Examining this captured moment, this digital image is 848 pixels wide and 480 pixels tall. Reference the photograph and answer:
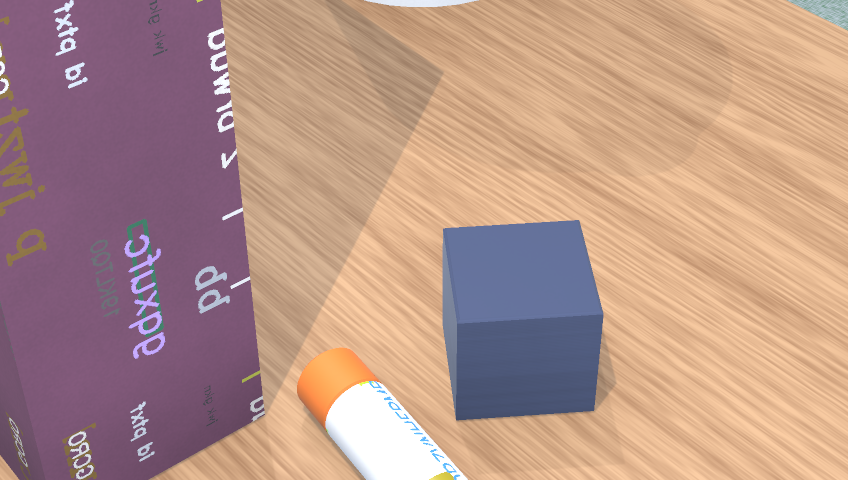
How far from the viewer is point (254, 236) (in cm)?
41.8

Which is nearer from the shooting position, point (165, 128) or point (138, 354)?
point (165, 128)

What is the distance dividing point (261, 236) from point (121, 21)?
14.5 centimetres

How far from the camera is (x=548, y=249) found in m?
0.362

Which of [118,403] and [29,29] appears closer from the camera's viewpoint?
[29,29]

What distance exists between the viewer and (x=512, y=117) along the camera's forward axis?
18.08 inches

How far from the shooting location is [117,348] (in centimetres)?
32.2

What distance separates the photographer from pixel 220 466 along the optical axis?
35.5 centimetres

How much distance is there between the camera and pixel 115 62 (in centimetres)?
28.3

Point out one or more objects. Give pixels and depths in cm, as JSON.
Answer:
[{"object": "block", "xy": [520, 319], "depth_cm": 34.5}]

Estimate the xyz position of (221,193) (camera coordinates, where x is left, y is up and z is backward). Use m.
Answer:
(0.042, 0.010, -0.318)

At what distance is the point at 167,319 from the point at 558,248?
0.312 feet

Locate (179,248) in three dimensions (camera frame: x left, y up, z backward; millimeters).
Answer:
(51, -2, -319)

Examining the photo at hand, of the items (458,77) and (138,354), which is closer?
(138,354)

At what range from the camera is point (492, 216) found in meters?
0.424

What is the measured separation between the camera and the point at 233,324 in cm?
34.2

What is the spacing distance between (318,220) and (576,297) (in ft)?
0.326

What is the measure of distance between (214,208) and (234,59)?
0.568 feet
